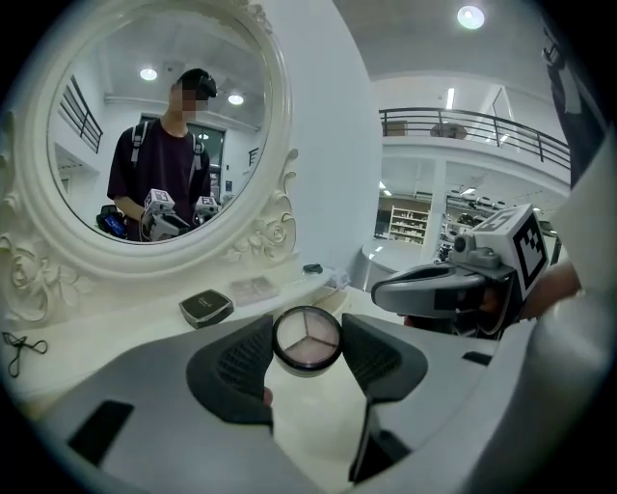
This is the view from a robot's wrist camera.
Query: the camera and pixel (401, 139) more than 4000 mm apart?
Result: no
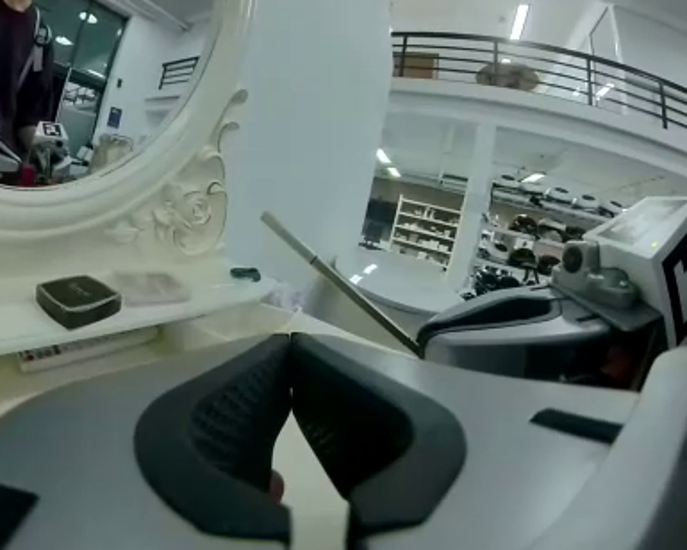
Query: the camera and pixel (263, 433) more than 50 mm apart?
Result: yes
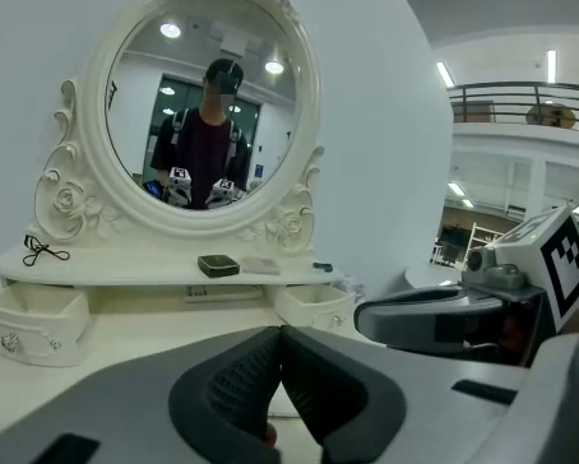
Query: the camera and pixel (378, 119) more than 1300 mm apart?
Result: no
